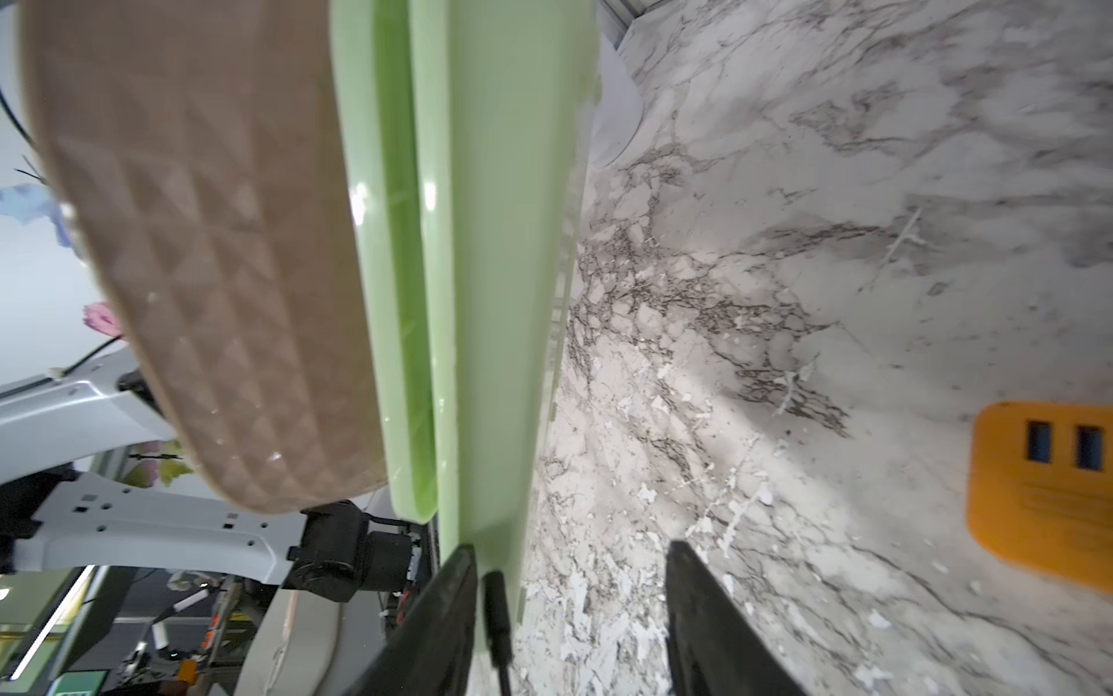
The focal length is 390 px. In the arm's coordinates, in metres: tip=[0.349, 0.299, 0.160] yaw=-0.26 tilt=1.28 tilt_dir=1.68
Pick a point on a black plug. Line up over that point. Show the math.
Black plug: pixel (496, 609)
Spot straight below the gripper: (821, 612)
Gap right in the image ≈ -0.012 m
Gap up in the image ≈ -0.008 m
Image right, in the arm's axes = (cos(yaw), sin(yaw)) = (cos(-0.26), sin(-0.26)) = (0.966, -0.257)
Image up, in the arm's axes = (-sin(yaw), cos(yaw)) = (0.257, 0.966)
Move = gap right × image right + gap up × image up = -0.012 × (0.966, -0.257) + (-0.008) × (0.257, 0.966) = (-0.014, -0.005) m
Goal = tip + move = (0.349, 0.299) + (-0.014, -0.005) = (0.335, 0.294) m
Length of the move = √((-0.014)² + (-0.005)²) = 0.015 m
Already lined up (within 0.02 m)? 0.015 < 0.02, so yes
